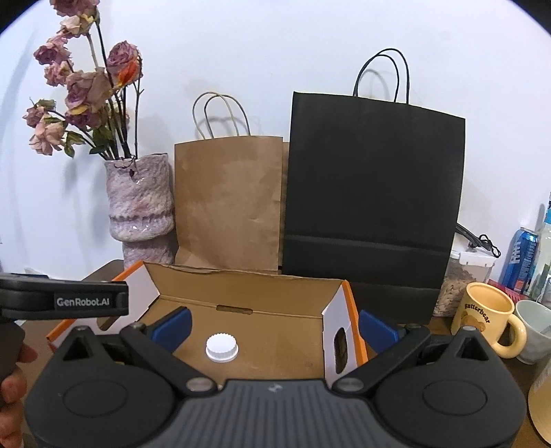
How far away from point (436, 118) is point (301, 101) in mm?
187

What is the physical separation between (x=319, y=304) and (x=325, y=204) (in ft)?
0.483

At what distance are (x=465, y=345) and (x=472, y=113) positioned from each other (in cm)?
49.4

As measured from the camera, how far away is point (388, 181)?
1.016ft

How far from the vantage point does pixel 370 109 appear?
0.935 feet

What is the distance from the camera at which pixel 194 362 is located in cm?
28.5

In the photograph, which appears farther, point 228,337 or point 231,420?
point 228,337

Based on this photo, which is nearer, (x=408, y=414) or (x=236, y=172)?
(x=408, y=414)

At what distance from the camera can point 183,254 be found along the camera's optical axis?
468mm

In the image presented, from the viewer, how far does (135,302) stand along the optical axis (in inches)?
13.62

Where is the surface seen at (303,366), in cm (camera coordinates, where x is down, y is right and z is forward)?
(14.3, 3.3, 28.9)

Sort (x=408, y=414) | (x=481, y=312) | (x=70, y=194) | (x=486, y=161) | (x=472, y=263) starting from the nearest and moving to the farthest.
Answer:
1. (x=408, y=414)
2. (x=481, y=312)
3. (x=472, y=263)
4. (x=486, y=161)
5. (x=70, y=194)

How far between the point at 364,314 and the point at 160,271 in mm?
354

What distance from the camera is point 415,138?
281mm

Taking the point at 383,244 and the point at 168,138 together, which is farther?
the point at 168,138

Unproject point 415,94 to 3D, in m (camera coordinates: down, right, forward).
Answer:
(-0.274, 0.247, 0.344)

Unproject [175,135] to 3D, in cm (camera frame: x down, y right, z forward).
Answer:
(-22.6, -20.2, 44.7)

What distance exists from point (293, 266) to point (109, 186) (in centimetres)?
34.4

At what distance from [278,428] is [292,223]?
1.049 ft

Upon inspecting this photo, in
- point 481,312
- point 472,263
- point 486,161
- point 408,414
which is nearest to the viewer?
point 408,414

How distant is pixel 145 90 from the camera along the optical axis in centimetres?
41.9

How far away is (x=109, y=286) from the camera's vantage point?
0.127 meters

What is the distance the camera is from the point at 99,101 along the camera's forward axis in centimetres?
26.3
